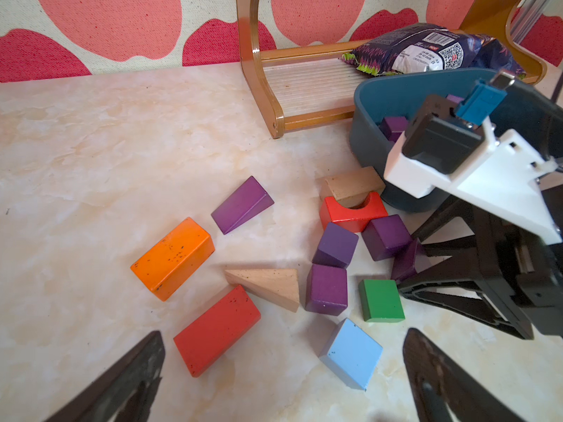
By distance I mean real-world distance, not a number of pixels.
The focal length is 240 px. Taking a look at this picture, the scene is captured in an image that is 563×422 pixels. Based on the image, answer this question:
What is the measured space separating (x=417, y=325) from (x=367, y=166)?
0.16m

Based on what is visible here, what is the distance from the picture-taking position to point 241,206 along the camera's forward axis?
0.24 metres

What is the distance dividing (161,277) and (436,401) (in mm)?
178

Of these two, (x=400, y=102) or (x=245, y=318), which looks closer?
(x=245, y=318)

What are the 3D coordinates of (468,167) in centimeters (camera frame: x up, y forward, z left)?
(2.0, 11.6, -9.2)

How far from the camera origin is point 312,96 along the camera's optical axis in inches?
14.83

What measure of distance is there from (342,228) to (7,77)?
563 millimetres

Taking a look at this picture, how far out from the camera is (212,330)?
0.591ft

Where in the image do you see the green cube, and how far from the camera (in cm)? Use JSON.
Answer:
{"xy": [382, 300], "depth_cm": 19.9}

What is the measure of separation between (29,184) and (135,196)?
0.12m

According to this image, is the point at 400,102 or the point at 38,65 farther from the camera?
the point at 38,65

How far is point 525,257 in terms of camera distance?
124 mm

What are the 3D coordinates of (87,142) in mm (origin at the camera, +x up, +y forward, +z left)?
(80, 293, 243)

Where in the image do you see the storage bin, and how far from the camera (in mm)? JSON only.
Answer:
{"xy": [364, 146], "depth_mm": 272}

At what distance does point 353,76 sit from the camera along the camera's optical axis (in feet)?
1.37

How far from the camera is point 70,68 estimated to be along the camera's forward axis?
38.7 cm

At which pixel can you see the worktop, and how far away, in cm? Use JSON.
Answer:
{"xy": [57, 164], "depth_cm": 27.2}

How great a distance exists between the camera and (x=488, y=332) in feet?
0.68

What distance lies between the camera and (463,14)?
486 millimetres

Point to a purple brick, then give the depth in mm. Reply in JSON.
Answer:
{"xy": [408, 259], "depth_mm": 203}

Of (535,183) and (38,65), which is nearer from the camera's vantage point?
(535,183)
